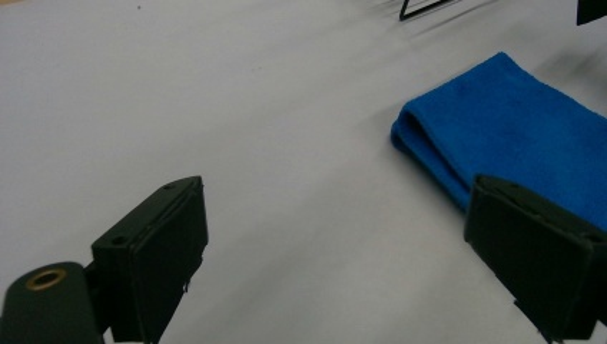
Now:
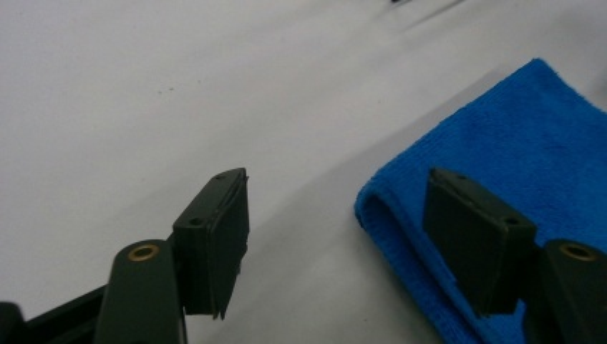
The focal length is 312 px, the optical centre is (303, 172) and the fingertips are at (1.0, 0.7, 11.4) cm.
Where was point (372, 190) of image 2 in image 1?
[406, 109]
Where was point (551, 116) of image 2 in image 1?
[512, 86]
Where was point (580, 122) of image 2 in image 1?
[531, 89]
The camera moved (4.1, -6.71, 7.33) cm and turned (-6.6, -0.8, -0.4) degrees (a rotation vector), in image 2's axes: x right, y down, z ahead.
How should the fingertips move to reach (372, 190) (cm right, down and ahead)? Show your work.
In image 1: (406, 109)
Lens distortion: small
Without the rotation = (406, 109) rotated by (6.6, 0.8, 0.4) degrees = (415, 71)
Parallax in y = 71 - 190 = -119 px
Pixels from centre = 71 - 172 = -101 px
Depth = (focal length * move down - pixels from centre * move ahead) / parallax = (312 * (-6.71) - (-101) * 7.33) / (-119) = (-2093.52 - (-740.33)) / (-119) = -1353.19 / (-119) = 11.4 cm
Right of the camera = (x - centre x) * depth / focal length = (372 - 303) * 11.4 / 312 = 2.5 cm
Down from the camera = (y - centre y) * depth / focal length = (190 - 172) * 11.4 / 312 = 0.7 cm
From the fingertips = (right, down, depth) - fingertips = (2.5, 0.7, 11.4) - (1.0, 0.7, 11.4) = (1.5, 0.0, 0.0) cm
Between the fingers? yes
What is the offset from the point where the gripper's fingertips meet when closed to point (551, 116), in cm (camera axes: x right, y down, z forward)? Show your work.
In image 1: (512, 86)
Lens distortion: small
Without the rotation = (512, 86) rotated by (6.6, 0.8, 0.4) degrees = (528, 46)
Parallax in y = 46 - 116 = -70 px
Pixels from centre = 46 - 172 = -126 px
Depth = (focal length * move down - pixels from centre * move ahead) / parallax = (312 * (-6.71) - (-126) * 7.33) / (-70) = (-2093.52 - (-923.58)) / (-70) = -1169.94 / (-70) = 16.7 cm
Right of the camera = (x - centre x) * depth / focal length = (551 - 303) * 16.7 / 312 = 13.3 cm
Down from the camera = (y - centre y) * depth / focal length = (116 - 172) * 16.7 / 312 = -3.0 cm
From the fingertips = (right, down, depth) - fingertips = (13.3, -3.0, 16.7) - (1.0, 0.7, 11.4) = (12.3, -3.7, 5.3) cm
Between the fingers? no
